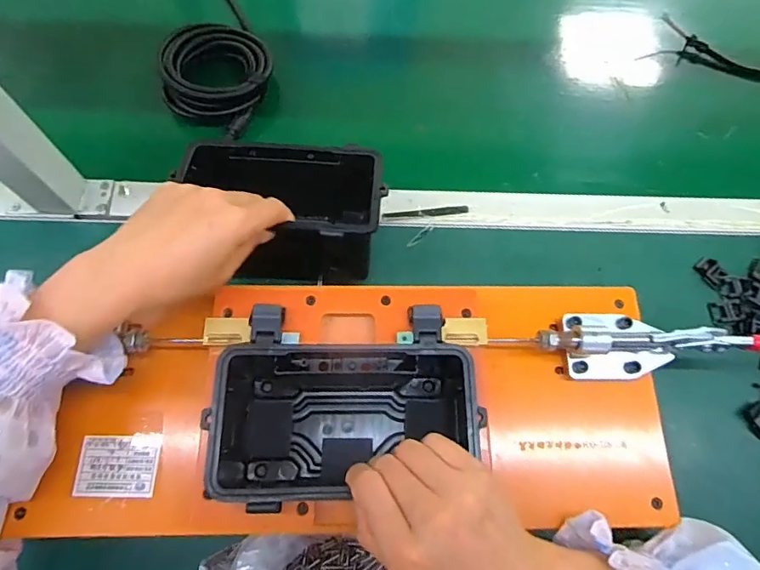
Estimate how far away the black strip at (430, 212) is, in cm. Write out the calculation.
Edges: (382, 217), (468, 209)
Real span ~ 9.0 cm
Span in pixels = sqrt((468 - 382)**2 + (217 - 209)**2) = 86 px
Focal length ~ 490 px
Depth = focal length * real span / span in pixels = 490 * 9.0 / 86 = 51.3 cm
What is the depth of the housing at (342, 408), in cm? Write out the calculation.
Edges: (208, 408), (480, 408)
Real span ~ 20.0 cm
Span in pixels = 480 - 208 = 272 px
Depth = focal length * real span / span in pixels = 490 * 20.0 / 272 = 36.0 cm
